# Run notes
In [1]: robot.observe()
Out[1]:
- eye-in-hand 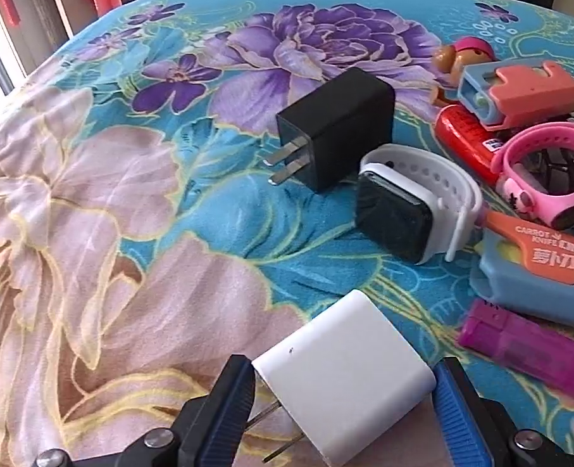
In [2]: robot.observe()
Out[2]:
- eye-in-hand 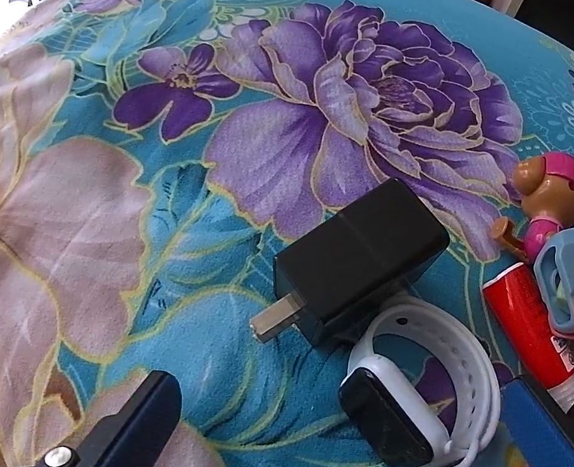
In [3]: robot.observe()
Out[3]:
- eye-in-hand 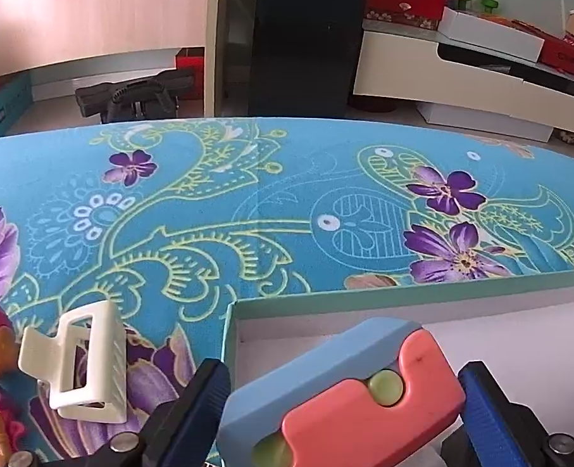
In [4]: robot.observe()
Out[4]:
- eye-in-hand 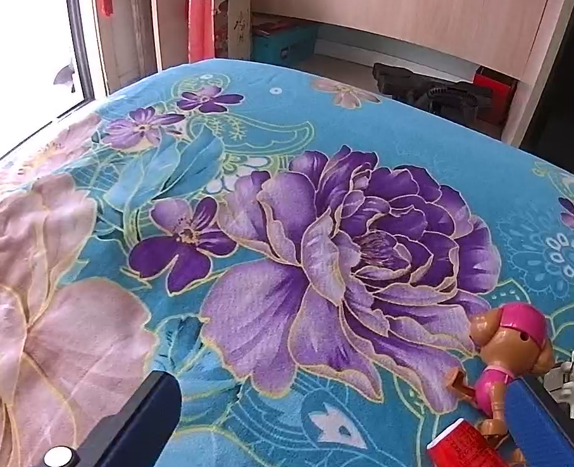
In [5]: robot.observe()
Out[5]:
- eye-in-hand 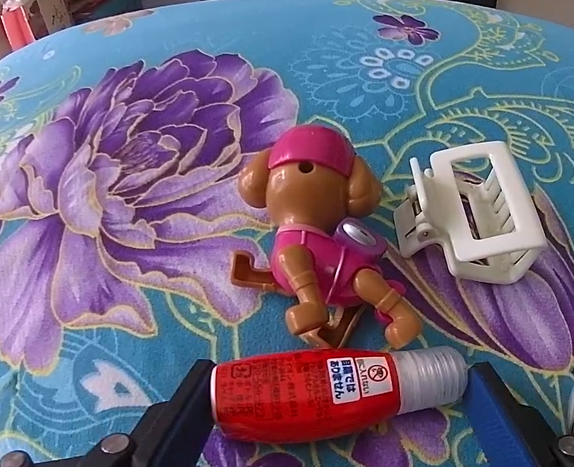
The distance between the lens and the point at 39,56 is 30.0 cm.
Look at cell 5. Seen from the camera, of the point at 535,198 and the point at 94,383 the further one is the point at 535,198.
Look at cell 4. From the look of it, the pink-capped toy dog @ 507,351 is 16.0 cm from the camera.
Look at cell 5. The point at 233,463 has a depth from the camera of 10.3 cm.
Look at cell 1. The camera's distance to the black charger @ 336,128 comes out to 16.4 cm.
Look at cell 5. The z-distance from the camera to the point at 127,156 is 19.1 cm.
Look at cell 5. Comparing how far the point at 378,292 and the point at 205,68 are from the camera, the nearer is the point at 378,292.
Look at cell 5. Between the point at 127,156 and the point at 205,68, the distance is 8.1 cm.
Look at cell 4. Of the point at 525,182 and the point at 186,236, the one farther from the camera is the point at 525,182.
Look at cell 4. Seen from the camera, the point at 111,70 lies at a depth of 127.7 cm.
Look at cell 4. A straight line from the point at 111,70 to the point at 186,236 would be 135.5 cm long.
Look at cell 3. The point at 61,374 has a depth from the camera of 14.6 cm.
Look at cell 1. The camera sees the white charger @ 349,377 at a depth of 10.8 cm.
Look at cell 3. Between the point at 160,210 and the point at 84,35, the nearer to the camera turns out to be the point at 160,210.
